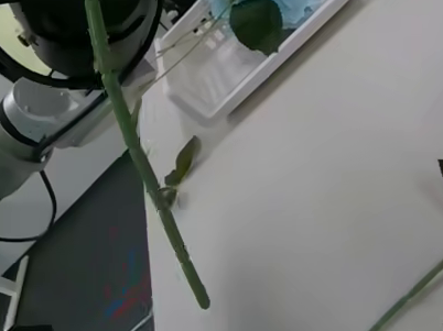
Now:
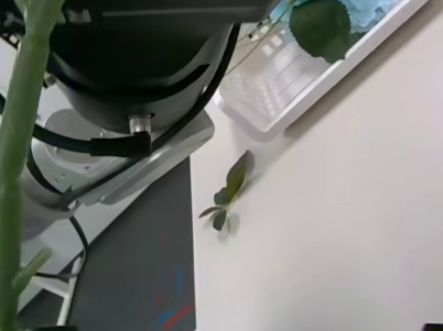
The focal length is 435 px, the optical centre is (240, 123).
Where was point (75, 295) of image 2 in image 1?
[23, 293]
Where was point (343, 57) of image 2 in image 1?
[276, 50]
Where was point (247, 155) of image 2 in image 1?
[194, 140]
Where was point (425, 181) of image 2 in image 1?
[342, 153]
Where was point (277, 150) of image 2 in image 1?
[220, 134]
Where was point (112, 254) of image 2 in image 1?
[61, 249]
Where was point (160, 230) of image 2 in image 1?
[110, 222]
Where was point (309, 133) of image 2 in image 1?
[248, 118]
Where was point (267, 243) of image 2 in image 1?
[213, 214]
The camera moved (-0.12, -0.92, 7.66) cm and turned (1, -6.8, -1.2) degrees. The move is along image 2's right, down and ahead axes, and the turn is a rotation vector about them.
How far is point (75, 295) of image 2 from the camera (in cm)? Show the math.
In image 1: (23, 293)
Lens distortion: small
Without the rotation = (23, 293) rotated by (-1, 6.8, 1.2) degrees = (80, 289)
Parallax in y = 289 - 295 = -6 px, too small to triangulate
Depth ≈ 297.5 cm
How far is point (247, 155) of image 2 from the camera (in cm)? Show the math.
In image 1: (194, 140)
Lens distortion: small
Without the rotation = (194, 140) rotated by (-1, 6.8, 1.2) degrees = (245, 147)
Parallax in y = 147 - 155 = -8 px, too small to triangulate
Depth ≈ 73.5 cm
